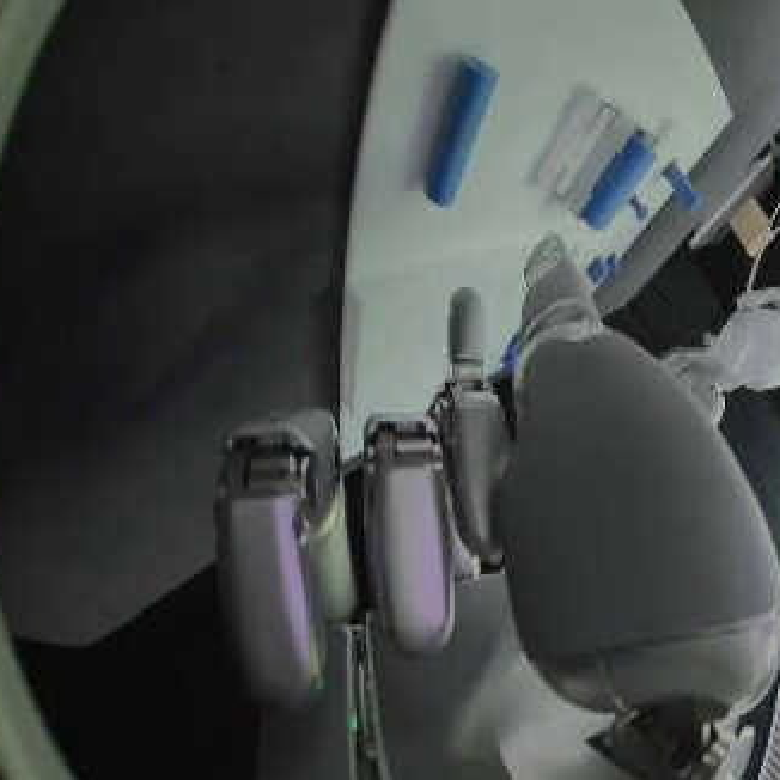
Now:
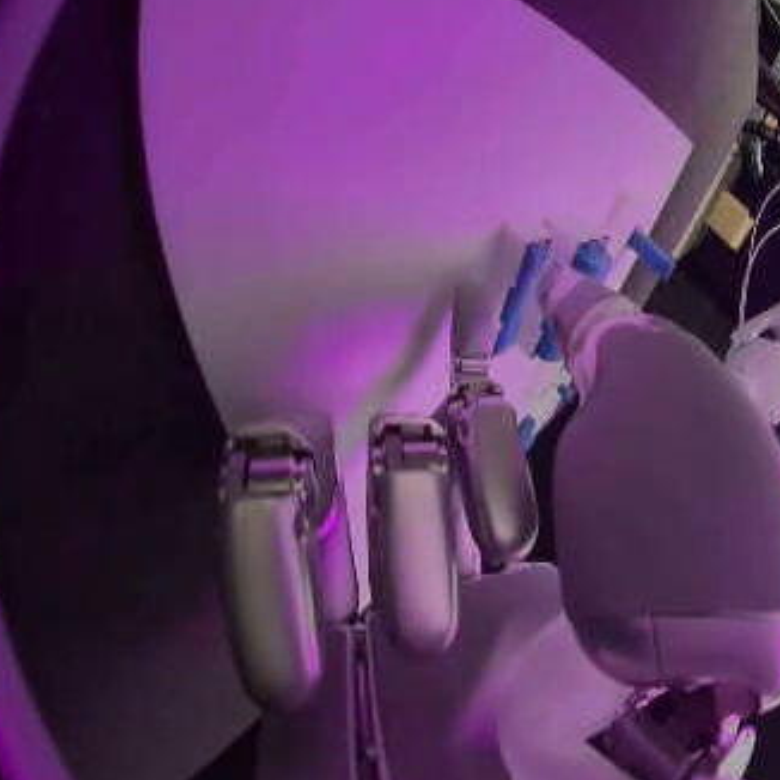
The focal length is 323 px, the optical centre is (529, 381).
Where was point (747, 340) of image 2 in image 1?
[750, 306]
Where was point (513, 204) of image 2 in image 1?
[599, 71]
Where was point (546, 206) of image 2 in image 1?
[618, 90]
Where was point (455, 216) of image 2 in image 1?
[565, 54]
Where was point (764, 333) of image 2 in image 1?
[766, 305]
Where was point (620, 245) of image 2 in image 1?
[658, 170]
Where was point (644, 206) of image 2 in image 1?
[686, 143]
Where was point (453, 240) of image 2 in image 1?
[558, 72]
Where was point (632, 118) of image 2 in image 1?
[690, 56]
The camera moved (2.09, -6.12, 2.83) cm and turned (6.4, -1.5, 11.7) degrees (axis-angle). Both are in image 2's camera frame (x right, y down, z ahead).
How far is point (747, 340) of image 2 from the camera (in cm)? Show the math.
In image 1: (750, 306)
Lens distortion: too large to triangulate
Depth ≈ 35.6 cm
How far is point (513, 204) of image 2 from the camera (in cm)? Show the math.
In image 1: (599, 71)
Lens distortion: too large to triangulate
Depth ≈ 12.0 cm
